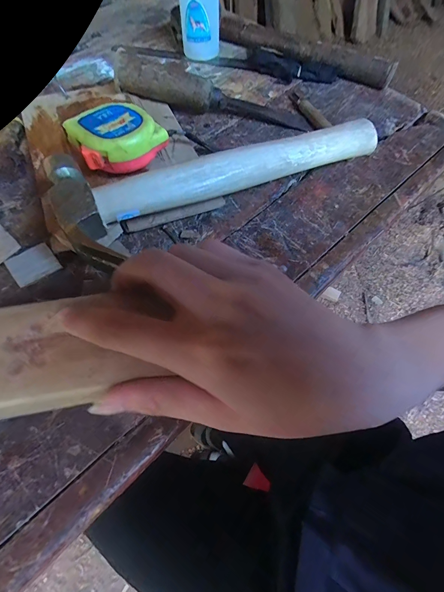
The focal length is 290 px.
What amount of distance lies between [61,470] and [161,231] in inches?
7.40

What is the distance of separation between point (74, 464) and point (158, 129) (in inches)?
10.31

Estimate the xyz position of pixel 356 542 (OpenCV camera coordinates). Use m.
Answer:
(0.115, 0.211, 0.248)

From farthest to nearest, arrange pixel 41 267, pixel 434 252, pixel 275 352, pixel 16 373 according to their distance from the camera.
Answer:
pixel 434 252 → pixel 41 267 → pixel 16 373 → pixel 275 352

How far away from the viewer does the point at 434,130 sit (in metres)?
0.360

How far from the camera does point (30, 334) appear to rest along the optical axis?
0.548 ft

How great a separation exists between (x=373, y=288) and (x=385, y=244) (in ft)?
1.026

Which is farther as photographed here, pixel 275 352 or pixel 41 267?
pixel 41 267

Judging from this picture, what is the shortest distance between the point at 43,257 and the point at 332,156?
0.272 metres

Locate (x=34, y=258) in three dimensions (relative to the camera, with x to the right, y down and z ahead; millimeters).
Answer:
(-146, -30, 227)

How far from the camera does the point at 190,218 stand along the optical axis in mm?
268

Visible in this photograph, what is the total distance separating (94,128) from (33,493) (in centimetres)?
26.4

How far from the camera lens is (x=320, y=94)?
0.386m

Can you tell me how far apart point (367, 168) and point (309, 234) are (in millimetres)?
121

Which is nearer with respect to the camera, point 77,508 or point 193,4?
point 77,508

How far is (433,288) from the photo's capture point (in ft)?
4.695

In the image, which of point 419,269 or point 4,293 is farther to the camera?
point 419,269

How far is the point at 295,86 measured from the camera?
1.257ft

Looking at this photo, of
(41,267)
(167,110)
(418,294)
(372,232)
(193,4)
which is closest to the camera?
(41,267)

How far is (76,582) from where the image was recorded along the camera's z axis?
815 millimetres

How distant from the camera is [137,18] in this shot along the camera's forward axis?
0.490 meters

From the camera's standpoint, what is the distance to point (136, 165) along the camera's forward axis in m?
0.255

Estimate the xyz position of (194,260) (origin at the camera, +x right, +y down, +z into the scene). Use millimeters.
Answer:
(-15, -19, 155)
